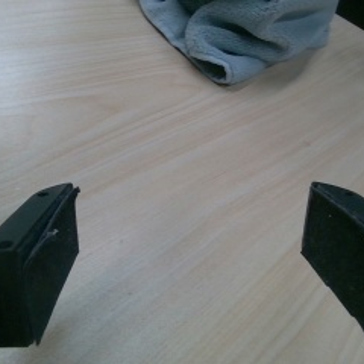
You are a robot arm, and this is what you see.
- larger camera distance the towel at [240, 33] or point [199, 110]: The towel at [240, 33]
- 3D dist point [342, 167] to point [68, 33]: 24 cm
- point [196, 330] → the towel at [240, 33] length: 25 cm
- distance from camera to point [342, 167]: 26 cm
